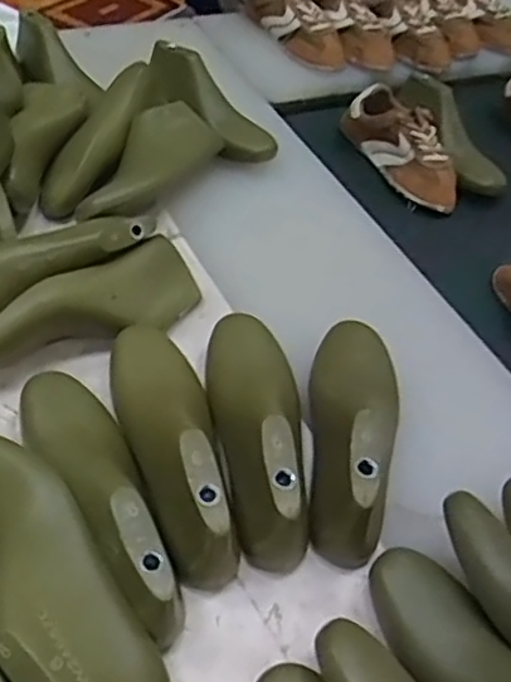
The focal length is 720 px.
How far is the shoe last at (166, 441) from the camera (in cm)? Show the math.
Opposite edges: (129, 326), (228, 583)
Actual span ≈ 21.3 cm
Span in pixels = sqrt((228 - 129)^2 + (583 - 326)^2) = 275 px
Depth = focal length * actual span / span in pixels = 720 * 21.3 / 275 = 55.8 cm
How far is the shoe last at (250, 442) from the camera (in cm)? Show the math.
Opposite edges: (234, 314), (291, 571)
Actual span ≈ 21.1 cm
Span in pixels = sqrt((291 - 234)^2 + (571 - 314)^2) = 263 px
Depth = focal length * actual span / span in pixels = 720 * 21.1 / 263 = 57.8 cm
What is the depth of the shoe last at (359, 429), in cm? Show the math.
Opposite edges: (354, 320), (354, 568)
Actual span ≈ 20.2 cm
Span in pixels = 568 - 320 = 248 px
Depth = focal length * actual span / span in pixels = 720 * 20.2 / 248 = 58.6 cm
